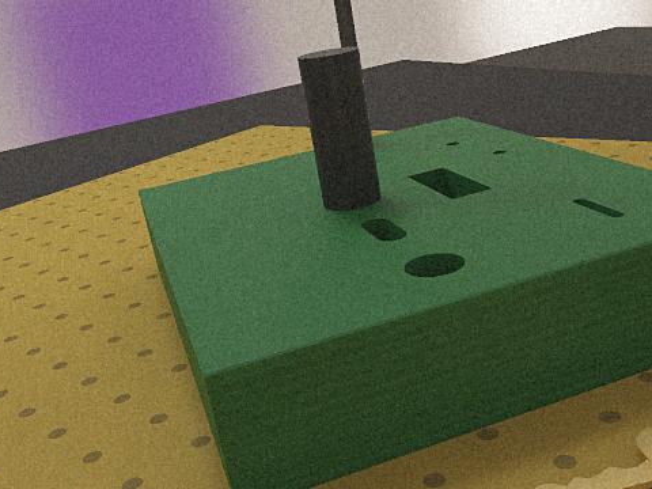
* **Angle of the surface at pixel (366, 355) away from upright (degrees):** 0 deg
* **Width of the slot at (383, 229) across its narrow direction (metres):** 0.01 m
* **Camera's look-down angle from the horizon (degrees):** 19 deg
